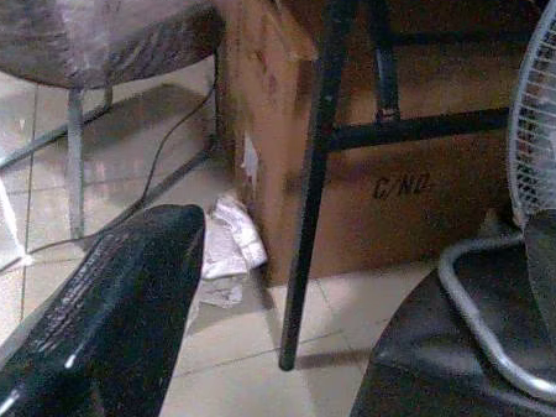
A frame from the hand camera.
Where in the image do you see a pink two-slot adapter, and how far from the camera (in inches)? I don't see any pink two-slot adapter in this image.
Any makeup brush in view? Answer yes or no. no
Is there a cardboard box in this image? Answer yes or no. yes
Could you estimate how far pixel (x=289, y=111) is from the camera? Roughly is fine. I'd say 30 inches.
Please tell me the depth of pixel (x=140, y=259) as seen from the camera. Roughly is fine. Maybe 3 inches.
